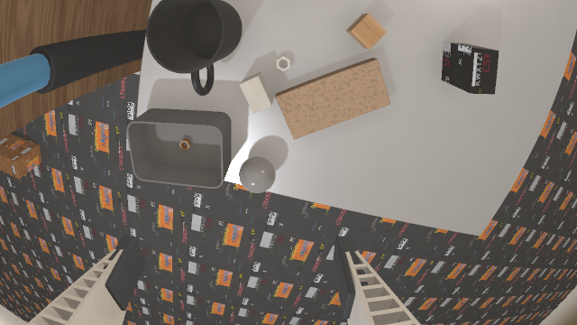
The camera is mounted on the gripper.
From where this photo was taken, how far away is the cube seen at (x=366, y=31)? In inches, please.
About 13 inches

So how far away from us is the block seen at (x=257, y=92) in this picture? In inches, please.
About 14 inches

Depth estimate for the bin seen at (x=167, y=153), please. In inches, please.
About 17 inches

Say the depth of point (x=255, y=220). In inches, please.
About 56 inches

Need depth of point (x=527, y=22) from the camera. In inches, please.
About 13 inches

From this vantage point, how far off is the nut seen at (x=283, y=68)? In inches, please.
About 15 inches

